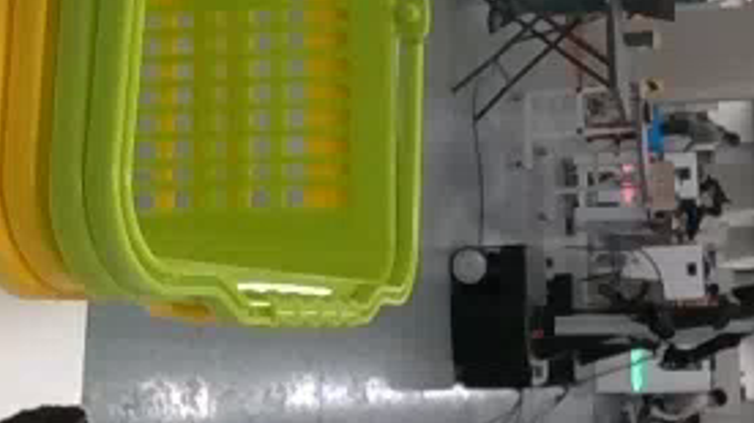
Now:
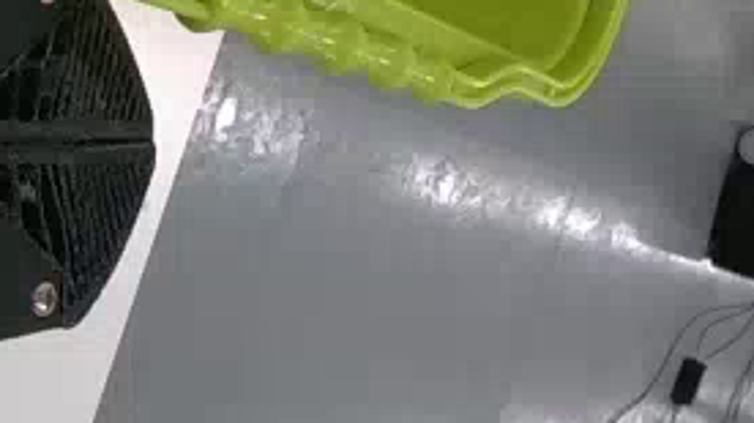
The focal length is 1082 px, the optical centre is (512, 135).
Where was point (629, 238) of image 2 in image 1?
[383, 390]
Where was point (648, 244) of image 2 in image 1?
[402, 389]
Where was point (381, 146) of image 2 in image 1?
[130, 381]
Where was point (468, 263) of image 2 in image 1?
out of view
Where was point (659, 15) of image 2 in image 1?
hidden
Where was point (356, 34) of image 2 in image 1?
[295, 315]
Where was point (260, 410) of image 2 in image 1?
out of view
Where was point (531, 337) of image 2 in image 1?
out of view
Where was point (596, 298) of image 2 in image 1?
out of view
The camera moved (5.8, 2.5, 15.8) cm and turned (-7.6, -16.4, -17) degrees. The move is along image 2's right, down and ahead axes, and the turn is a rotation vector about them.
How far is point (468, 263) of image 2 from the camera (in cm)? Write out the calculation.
In image 1: out of view, so can't triangulate
Depth by eye ≈ 245.3 cm
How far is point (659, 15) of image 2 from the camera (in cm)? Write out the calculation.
In image 1: hidden, so can't triangulate
Depth by eye ≈ 314.7 cm
